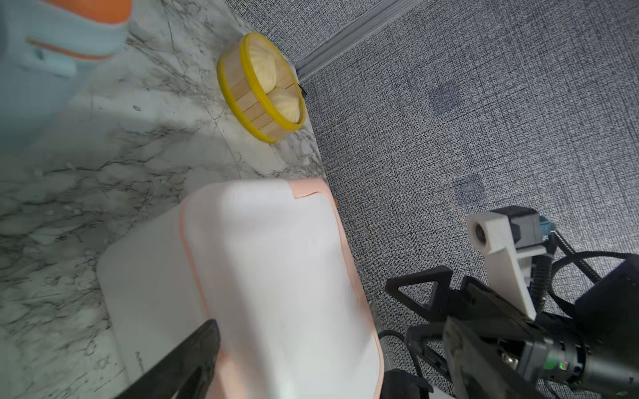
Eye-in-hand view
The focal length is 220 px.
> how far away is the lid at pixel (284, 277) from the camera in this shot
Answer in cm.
14.1 centimeters
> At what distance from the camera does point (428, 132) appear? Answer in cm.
59.2 centimeters
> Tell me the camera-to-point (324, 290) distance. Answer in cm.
17.3 centimeters
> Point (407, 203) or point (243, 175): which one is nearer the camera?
point (243, 175)
